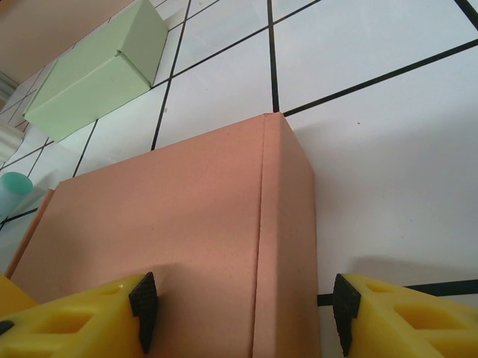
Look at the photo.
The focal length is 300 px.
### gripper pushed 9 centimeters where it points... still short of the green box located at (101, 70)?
Yep

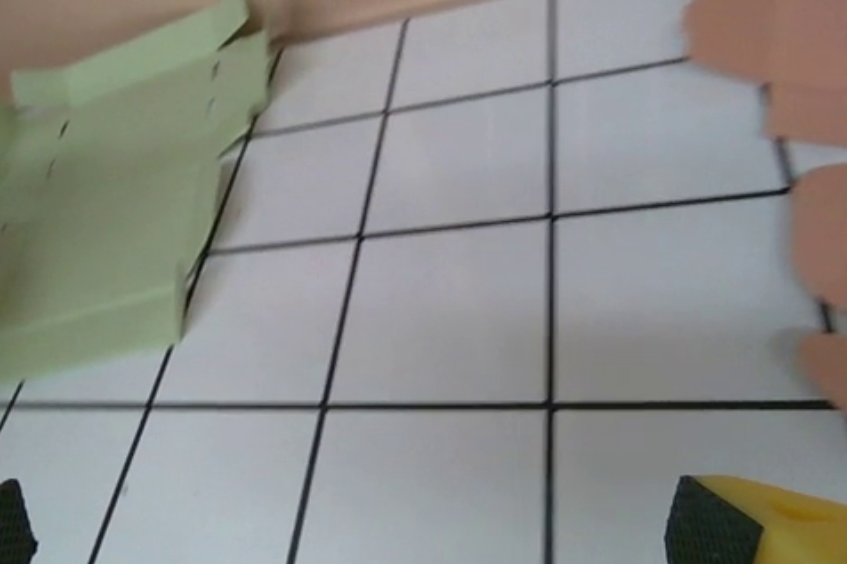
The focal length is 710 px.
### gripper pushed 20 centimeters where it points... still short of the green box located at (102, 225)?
Yep

